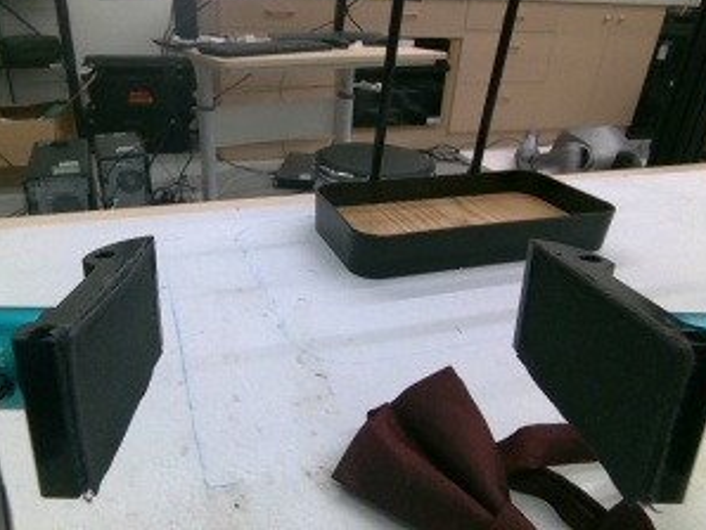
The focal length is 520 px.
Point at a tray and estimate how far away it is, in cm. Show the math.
Pixel: (460, 235)
Opposite edges: (319, 233), (612, 213)
Span in pixels = √((612 - 319)² + (233 - 213)²) = 294 px
Actual span ≈ 19.9 cm
Distance from the camera = focal length × actual span / span in pixels = 520 × 19.9 / 294 = 35.2 cm
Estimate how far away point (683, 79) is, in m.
1.227
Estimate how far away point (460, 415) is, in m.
0.178
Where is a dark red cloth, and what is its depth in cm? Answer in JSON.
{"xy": [427, 464], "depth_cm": 17.1}
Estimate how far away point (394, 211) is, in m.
0.396
